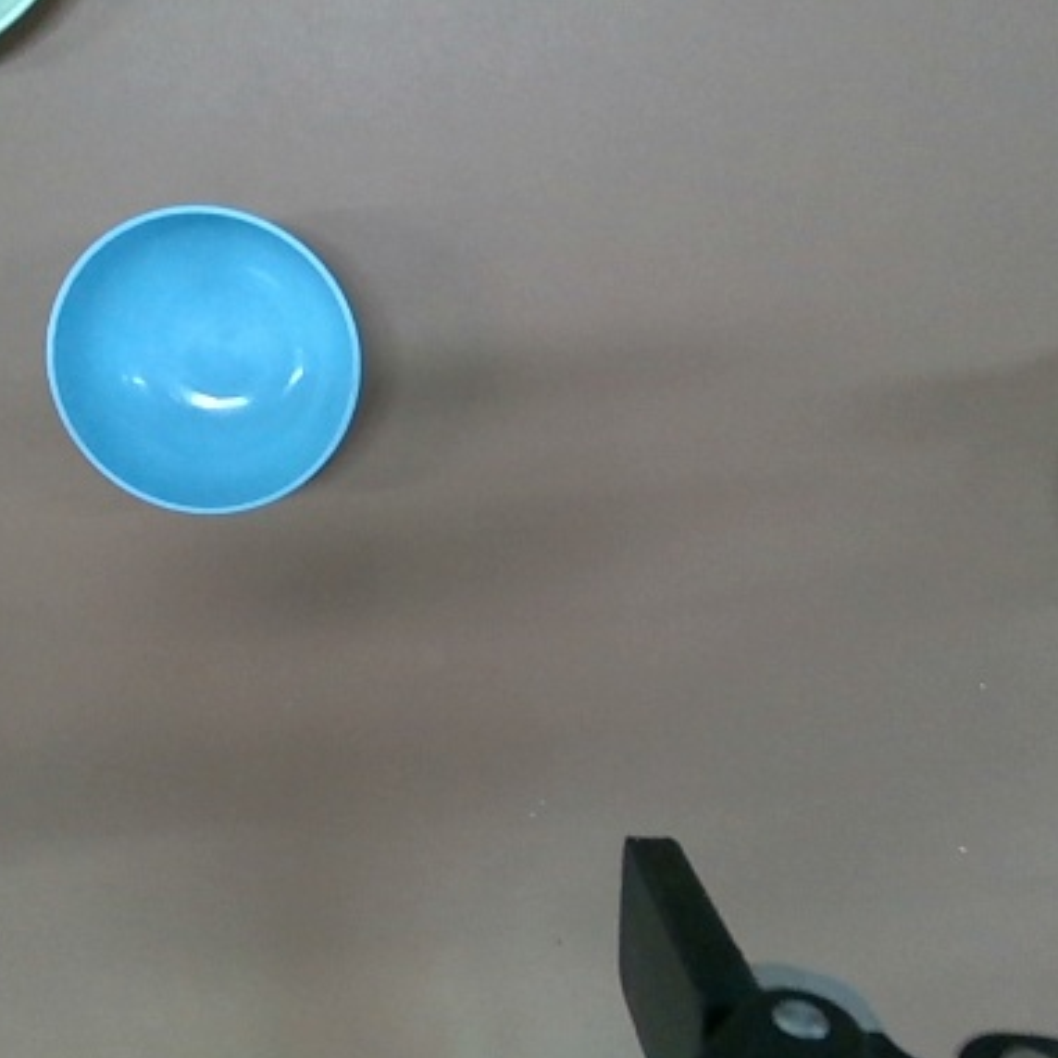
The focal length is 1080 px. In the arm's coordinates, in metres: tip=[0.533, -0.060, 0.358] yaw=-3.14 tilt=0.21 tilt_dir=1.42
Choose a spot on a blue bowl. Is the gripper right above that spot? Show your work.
Blue bowl: at (206, 356)
Going straight down, the gripper lands at: (379, 359)
Error right in the picture ≈ -0.079 m
Error up in the picture ≈ 0.005 m
Picture right, in the arm's axes = (cos(yaw), sin(yaw)) = (cos(-3.14), sin(-3.14)) = (-1.000, -0.002)
Picture up, in the arm's axes = (-sin(yaw), cos(yaw)) = (0.002, -1.000)
Move = error right · picture right + error up · picture up = -0.079 · (-1.000, -0.002) + 0.005 · (0.002, -1.000) = (0.079, -0.005) m
Goal = tip + move = (0.533, -0.060) + (0.079, -0.005) = (0.612, -0.065) m
Distance to move = √(0.079² + (-0.005)²) = 0.079 m
Lined up (within 0.02 m)? 0.079 ≥ 0.02, so no
